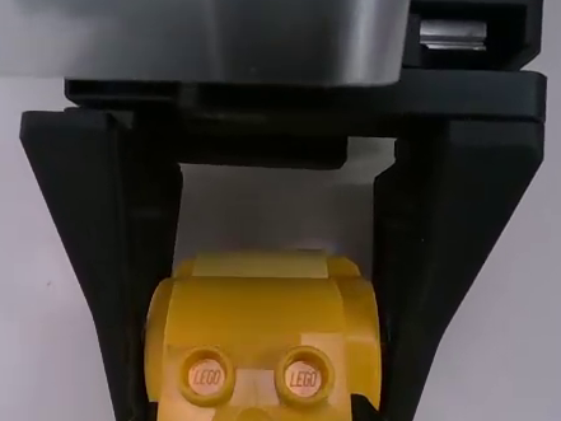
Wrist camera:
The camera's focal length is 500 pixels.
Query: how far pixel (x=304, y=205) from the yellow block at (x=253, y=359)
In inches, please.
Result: 3.3 inches
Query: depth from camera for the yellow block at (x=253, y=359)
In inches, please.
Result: 3.2 inches
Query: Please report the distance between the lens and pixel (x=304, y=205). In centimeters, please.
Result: 16.0 centimeters
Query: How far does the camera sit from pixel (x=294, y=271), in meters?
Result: 0.102 meters
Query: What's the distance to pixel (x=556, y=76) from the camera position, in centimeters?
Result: 18.1 centimeters
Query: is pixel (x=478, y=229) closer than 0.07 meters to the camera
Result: no
